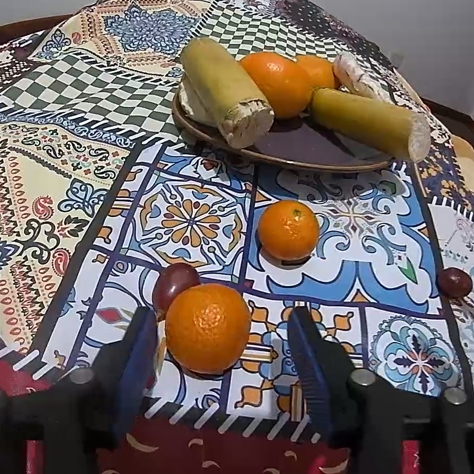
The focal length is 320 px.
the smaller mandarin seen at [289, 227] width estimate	3.2 cm.
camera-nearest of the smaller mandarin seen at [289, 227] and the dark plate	The smaller mandarin.
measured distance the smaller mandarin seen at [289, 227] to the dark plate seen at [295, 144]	10.4 cm.
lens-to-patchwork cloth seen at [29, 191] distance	16.4 cm.
